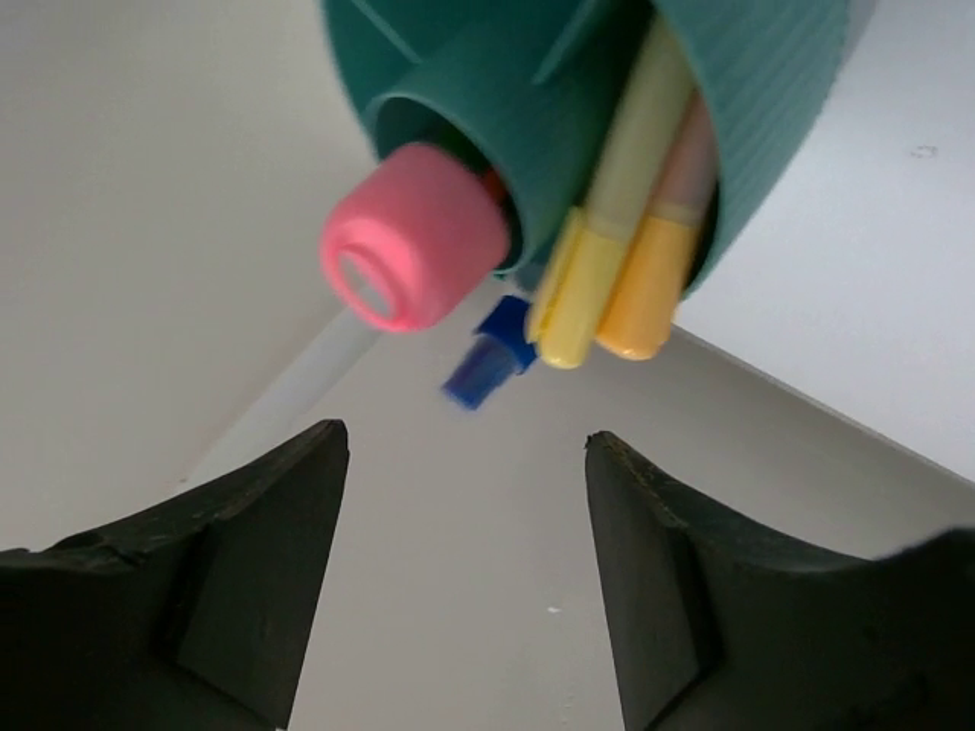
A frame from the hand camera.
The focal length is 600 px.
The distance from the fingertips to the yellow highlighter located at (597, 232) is 66mm.
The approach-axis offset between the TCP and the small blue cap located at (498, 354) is 43mm.
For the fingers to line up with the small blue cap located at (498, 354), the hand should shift 9mm right.
